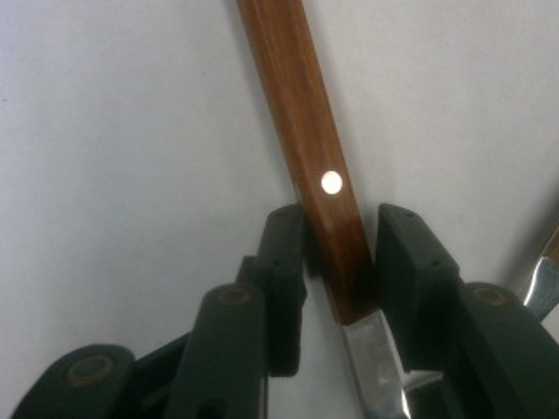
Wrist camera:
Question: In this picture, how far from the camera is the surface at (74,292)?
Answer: The camera sees the surface at (74,292) at a depth of 11.6 centimeters.

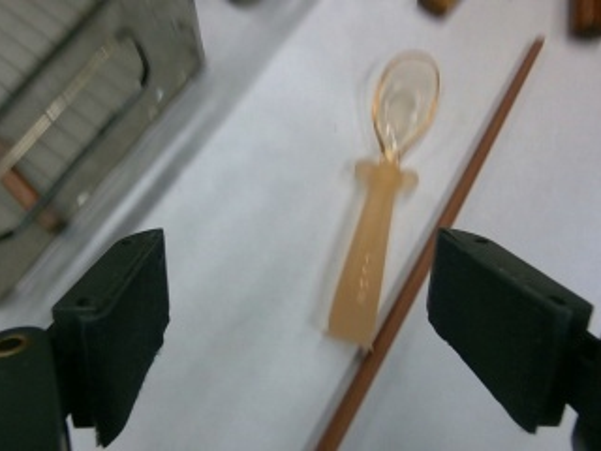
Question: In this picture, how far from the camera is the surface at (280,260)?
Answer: The camera sees the surface at (280,260) at a depth of 17.8 centimeters.

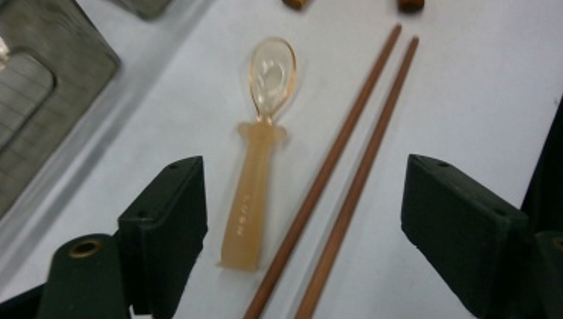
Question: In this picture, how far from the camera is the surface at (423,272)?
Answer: The camera sees the surface at (423,272) at a depth of 17.1 centimeters.

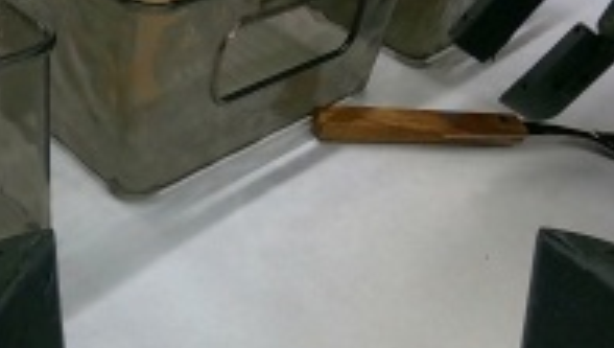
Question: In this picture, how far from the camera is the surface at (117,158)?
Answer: The camera sees the surface at (117,158) at a depth of 23.0 centimeters.

